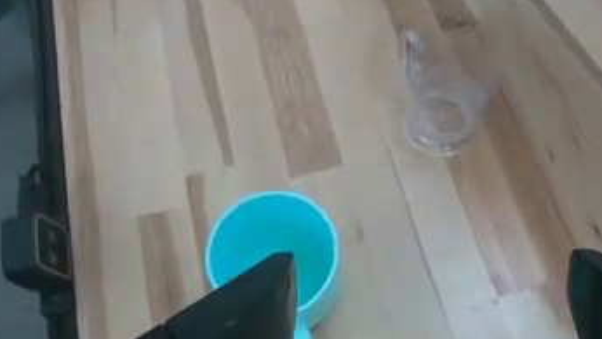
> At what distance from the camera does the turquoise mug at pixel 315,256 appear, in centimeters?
The turquoise mug at pixel 315,256 appears at a camera distance of 41.4 cm.
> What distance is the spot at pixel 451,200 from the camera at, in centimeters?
The distance from the camera to the spot at pixel 451,200 is 46.8 cm.
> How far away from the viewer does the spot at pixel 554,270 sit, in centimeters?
The estimated depth of the spot at pixel 554,270 from the camera is 43.3 cm.
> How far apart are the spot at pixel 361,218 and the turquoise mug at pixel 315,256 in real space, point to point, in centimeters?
Straight-line distance, the spot at pixel 361,218 to the turquoise mug at pixel 315,256: 7.2 cm.
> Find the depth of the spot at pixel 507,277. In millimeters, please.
Measured from the camera, the spot at pixel 507,277 is 435 mm away.
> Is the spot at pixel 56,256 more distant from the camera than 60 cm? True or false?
false
